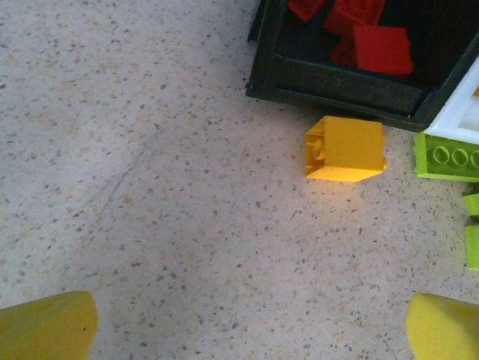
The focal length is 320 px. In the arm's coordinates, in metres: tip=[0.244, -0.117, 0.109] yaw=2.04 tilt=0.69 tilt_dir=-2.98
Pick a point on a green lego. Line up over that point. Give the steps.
Green lego: at (449, 159)
Going straight down, the gripper lands at: (211, 279)
Gap right in the image ≈ 0.168 m
Gap up in the image ≈ 0.081 m
Image right, in the arm's axes = (cos(yaw), sin(yaw)) = (cos(2.04), sin(2.04)) = (-0.452, 0.892)
Image up, in the arm's axes = (-sin(yaw), cos(yaw)) = (-0.892, -0.452)
Move = gap right × image right + gap up × image up = 0.168 × (-0.452, 0.892) + 0.081 × (-0.892, -0.452) = (-0.148, 0.113) m
Goal = tip + move = (0.244, -0.117) + (-0.148, 0.113) = (0.096, -0.004) m
Length of the move = √((-0.148)² + 0.113²) = 0.186 m
Lined up before moving (within 0.02 m)? 0.186 ≥ 0.02, so no
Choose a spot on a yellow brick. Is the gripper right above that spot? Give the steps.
Yellow brick: at (343, 147)
Going straight down, the gripper lands at: (211, 279)
Gap right in the image ≈ 0.072 m
Gap up in the image ≈ 0.077 m
Image right, in the arm's axes = (cos(yaw), sin(yaw)) = (cos(2.04), sin(2.04)) = (-0.452, 0.892)
Image up, in the arm's axes = (-sin(yaw), cos(yaw)) = (-0.892, -0.452)
Move = gap right × image right + gap up × image up = 0.072 × (-0.452, 0.892) + 0.077 × (-0.892, -0.452) = (-0.101, 0.029) m
Goal = tip + move = (0.244, -0.117) + (-0.101, 0.029) = (0.143, -0.088) m
Length of the move = √((-0.101)² + 0.029²) = 0.105 m
Lined up (within 0.02 m)? 0.105 ≥ 0.02, so no
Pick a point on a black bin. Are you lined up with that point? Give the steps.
Black bin: at (295, 72)
Going straight down, the gripper lands at: (211, 279)
Gap right in the image ≈ 0.041 m
Gap up in the image ≈ 0.116 m
Image right, in the arm's axes = (cos(yaw), sin(yaw)) = (cos(2.04), sin(2.04)) = (-0.452, 0.892)
Image up, in the arm's axes = (-sin(yaw), cos(yaw)) = (-0.892, -0.452)
Move = gap right × image right + gap up × image up = 0.041 × (-0.452, 0.892) + 0.116 × (-0.892, -0.452) = (-0.122, -0.016) m
Goal = tip + move = (0.244, -0.117) + (-0.122, -0.016) = (0.122, -0.133) m
Length of the move = √((-0.122)² + (-0.016)²) = 0.123 m
Lined up (within 0.02 m)? 0.123 ≥ 0.02, so no
